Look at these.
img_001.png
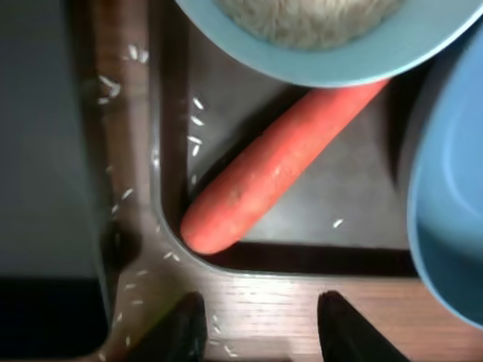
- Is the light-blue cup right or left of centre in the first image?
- right
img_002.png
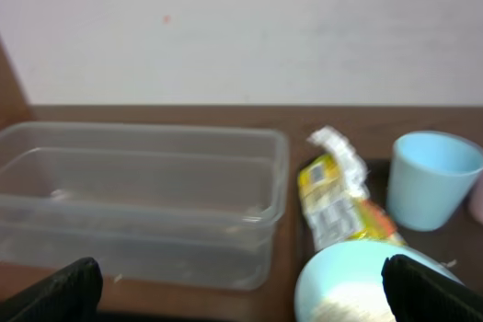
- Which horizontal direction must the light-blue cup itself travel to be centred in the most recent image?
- left
